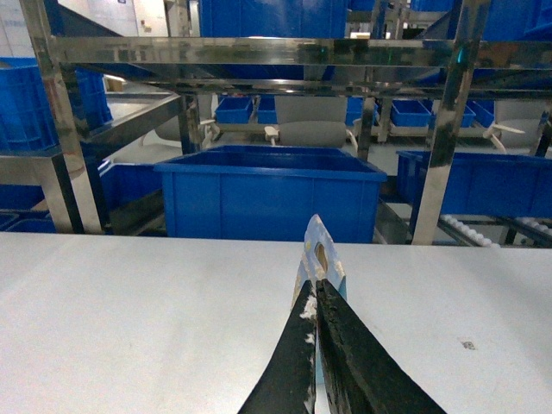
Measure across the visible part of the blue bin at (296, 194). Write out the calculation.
True size ≈ 43.7 cm
Endpoints: (164, 192), (378, 196)
Size in the image = √((378 - 164)² + (196 - 192)²) = 214 px
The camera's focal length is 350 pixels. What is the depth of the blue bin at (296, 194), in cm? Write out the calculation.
Distance = focal length · true size / size in the image = 350 · 43.7 / 214 = 71.5 cm
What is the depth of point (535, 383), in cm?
40.5
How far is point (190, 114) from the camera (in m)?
1.243
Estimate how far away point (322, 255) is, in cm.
39.0
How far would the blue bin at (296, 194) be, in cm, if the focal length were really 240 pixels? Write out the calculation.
Distance = focal length · true size / size in the image = 240 · 43.7 / 214 = 49.0 cm
